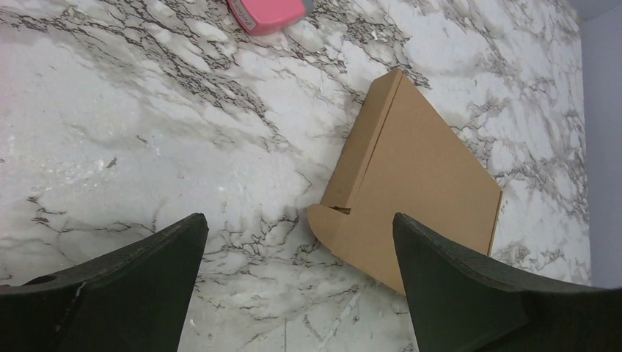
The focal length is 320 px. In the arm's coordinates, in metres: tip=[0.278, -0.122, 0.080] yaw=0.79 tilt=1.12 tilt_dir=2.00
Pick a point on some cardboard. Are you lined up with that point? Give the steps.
Cardboard: at (408, 171)
Going straight down, the gripper lands at: (239, 220)
Gap right in the picture ≈ 0.127 m
Gap up in the picture ≈ 0.038 m
Picture right, in the arm's axes = (cos(yaw), sin(yaw)) = (cos(0.79), sin(0.79)) = (0.704, 0.710)
Picture up, in the arm's axes = (-sin(yaw), cos(yaw)) = (-0.710, 0.704)
Move = gap right × picture right + gap up × picture up = 0.127 × (0.704, 0.710) + 0.038 × (-0.710, 0.704) = (0.062, 0.117) m
Goal = tip + move = (0.278, -0.122) + (0.062, 0.117) = (0.340, -0.005) m
Length of the move = √(0.062² + 0.117²) = 0.132 m
Lined up (within 0.02 m)? 0.132 ≥ 0.02, so no
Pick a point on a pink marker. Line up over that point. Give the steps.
Pink marker: at (264, 16)
Going straight down, the gripper lands at: (239, 220)
Gap right in the picture ≈ 0.002 m
Gap up in the picture ≈ 0.129 m
Picture right, in the arm's axes = (cos(yaw), sin(yaw)) = (cos(0.79), sin(0.79)) = (0.704, 0.710)
Picture up, in the arm's axes = (-sin(yaw), cos(yaw)) = (-0.710, 0.704)
Move = gap right × picture right + gap up × picture up = 0.002 × (0.704, 0.710) + 0.129 × (-0.710, 0.704) = (-0.090, 0.092) m
Goal = tip + move = (0.278, -0.122) + (-0.090, 0.092) = (0.188, -0.030) m
Length of the move = √((-0.090)² + 0.092²) = 0.129 m
Lined up to begin with (within 0.02 m)? 0.129 ≥ 0.02, so no
